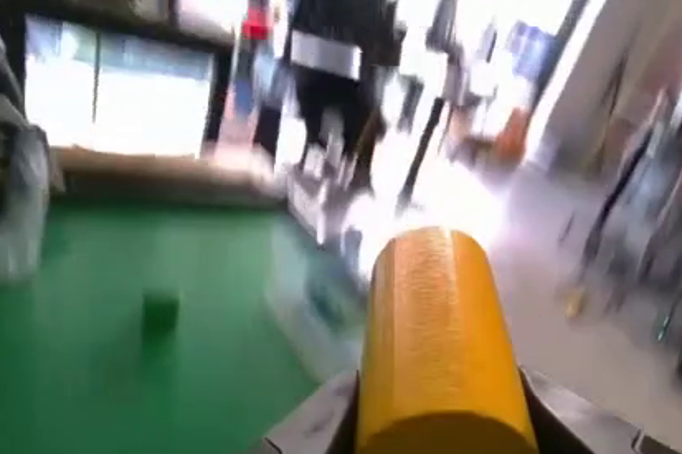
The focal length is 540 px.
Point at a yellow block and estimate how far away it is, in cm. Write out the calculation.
Pixel: (448, 448)
Endpoints: (362, 381), (519, 381)
Apparent size = 519 - 362 = 157 px
Actual size ≈ 2.6 cm
Distance = focal length · actual size / apparent size = 540 · 2.6 / 157 = 8.9 cm
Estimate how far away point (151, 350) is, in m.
0.481
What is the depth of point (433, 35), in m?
3.725
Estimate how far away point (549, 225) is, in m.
4.073
